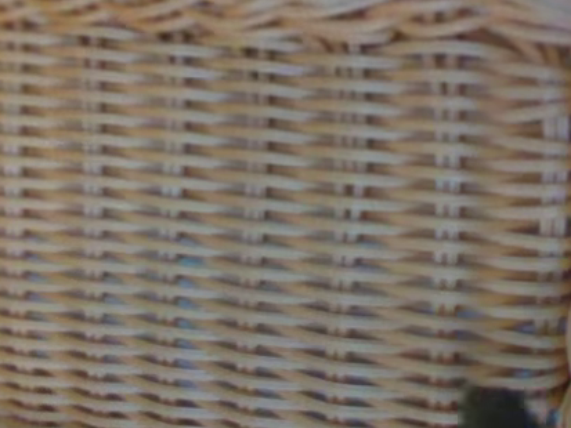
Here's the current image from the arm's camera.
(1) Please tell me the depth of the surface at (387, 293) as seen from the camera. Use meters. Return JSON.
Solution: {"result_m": 0.197}
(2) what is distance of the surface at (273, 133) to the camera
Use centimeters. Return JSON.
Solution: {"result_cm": 20.0}
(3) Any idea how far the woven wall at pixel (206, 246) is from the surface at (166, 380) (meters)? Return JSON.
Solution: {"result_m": 0.040}
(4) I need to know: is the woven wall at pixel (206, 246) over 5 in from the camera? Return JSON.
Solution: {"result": true}
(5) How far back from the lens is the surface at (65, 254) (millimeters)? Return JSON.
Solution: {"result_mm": 229}
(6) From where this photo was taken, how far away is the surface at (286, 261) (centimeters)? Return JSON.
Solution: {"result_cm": 20.5}
